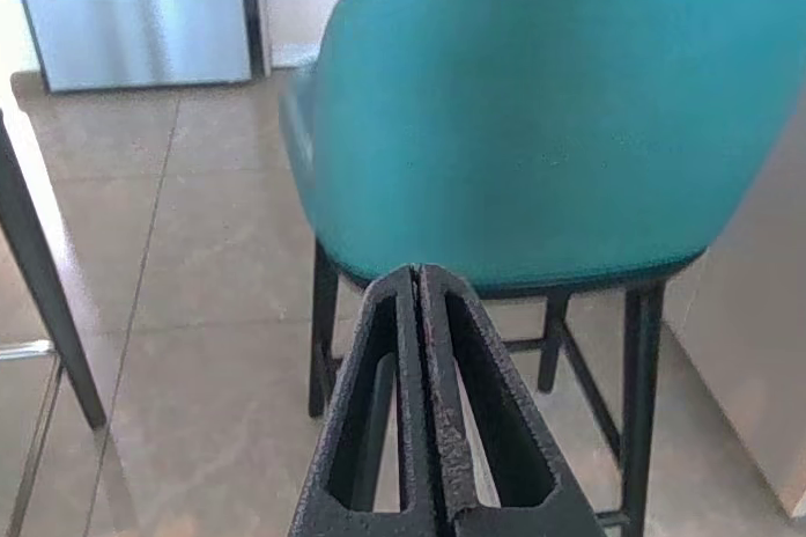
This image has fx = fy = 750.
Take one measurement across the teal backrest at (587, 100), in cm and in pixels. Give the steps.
Actual size ≈ 35.6 cm
Edges: (310, 114), (798, 91)
Size in the image = sqrt((798 - 310)^2 + (114 - 91)^2) = 489 px
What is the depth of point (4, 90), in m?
2.32
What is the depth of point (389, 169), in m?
0.55
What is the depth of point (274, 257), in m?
1.64
